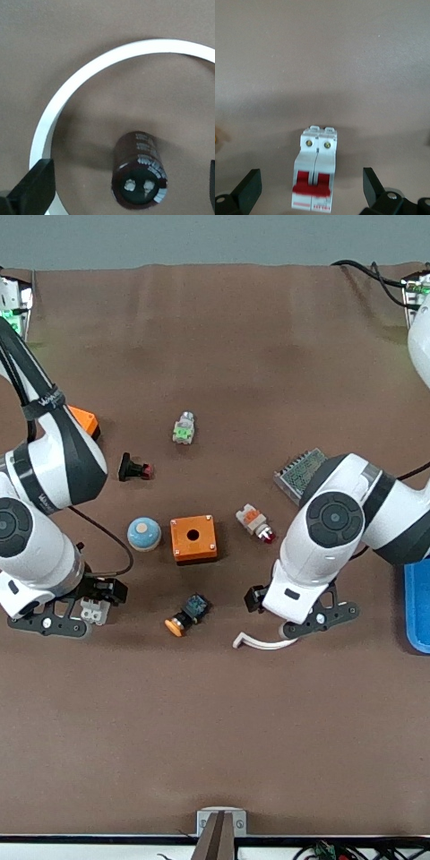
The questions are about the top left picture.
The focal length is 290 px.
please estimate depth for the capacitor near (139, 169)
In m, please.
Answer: Roughly 0.149m.
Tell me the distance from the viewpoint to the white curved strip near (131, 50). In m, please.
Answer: Roughly 0.161m.
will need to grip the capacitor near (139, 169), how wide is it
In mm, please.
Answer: Roughly 27mm.
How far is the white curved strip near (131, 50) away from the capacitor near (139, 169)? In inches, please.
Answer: Roughly 2.5in.
